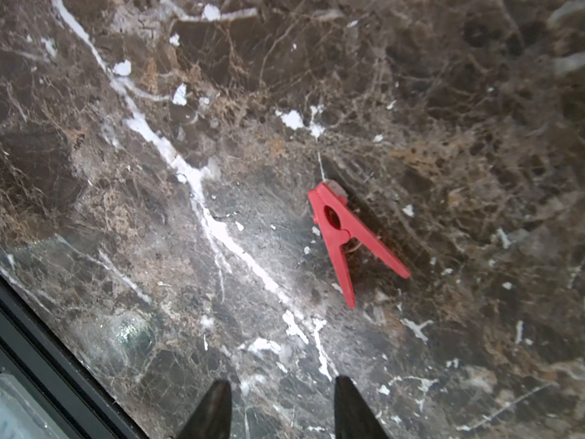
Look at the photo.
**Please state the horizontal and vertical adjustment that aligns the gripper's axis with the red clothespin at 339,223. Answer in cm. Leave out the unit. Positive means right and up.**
[2.6, 3.9]

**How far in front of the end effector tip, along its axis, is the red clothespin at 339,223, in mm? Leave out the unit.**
51

